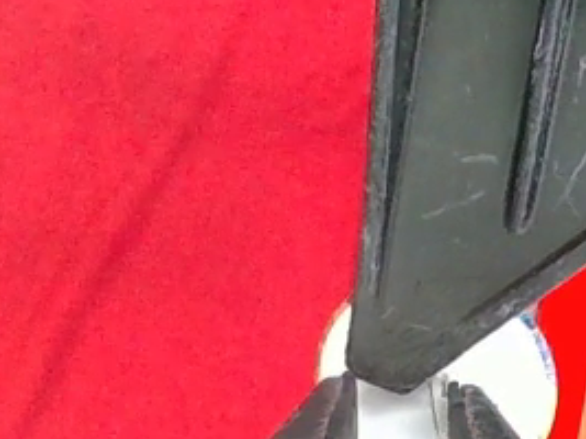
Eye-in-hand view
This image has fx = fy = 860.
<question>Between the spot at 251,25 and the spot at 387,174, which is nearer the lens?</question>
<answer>Going with the spot at 387,174.</answer>
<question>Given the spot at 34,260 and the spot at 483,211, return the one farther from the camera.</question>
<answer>Looks like the spot at 34,260.</answer>
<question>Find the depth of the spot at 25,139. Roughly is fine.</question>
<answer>Estimated at 16 in.</answer>
